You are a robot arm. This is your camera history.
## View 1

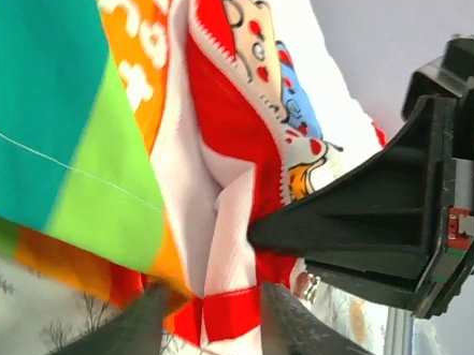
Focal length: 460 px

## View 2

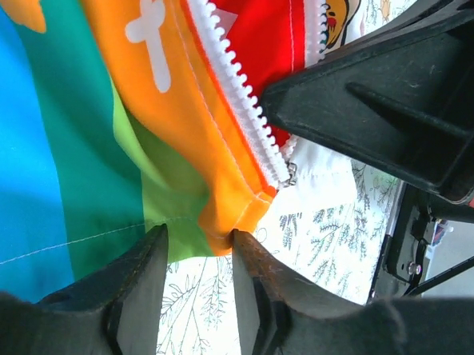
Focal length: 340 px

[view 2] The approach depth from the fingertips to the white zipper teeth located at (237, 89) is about 1.5 centimeters.
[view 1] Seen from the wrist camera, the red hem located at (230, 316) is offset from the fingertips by 0.5 centimeters right.
